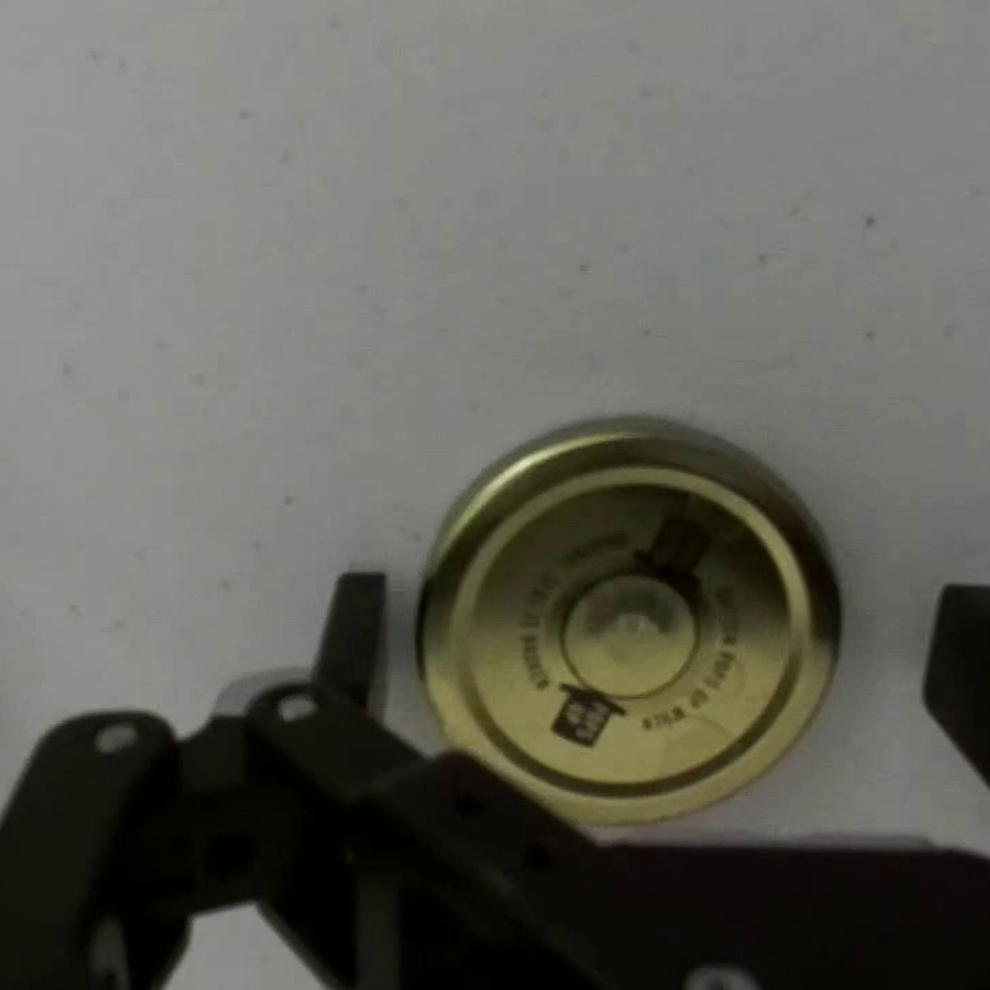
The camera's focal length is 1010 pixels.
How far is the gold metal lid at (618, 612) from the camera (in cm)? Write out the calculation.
Real size ~ 6.5 cm
Edge pixels: (457, 507), (801, 731)
Apparent size = sqrt((801 - 457)**2 + (731 - 507)**2) = 411 px
Distance = focal length * real size / apparent size = 1010 * 6.5 / 411 = 16.0 cm
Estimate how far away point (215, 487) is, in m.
0.16
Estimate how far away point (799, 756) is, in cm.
16.9
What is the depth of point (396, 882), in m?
0.09
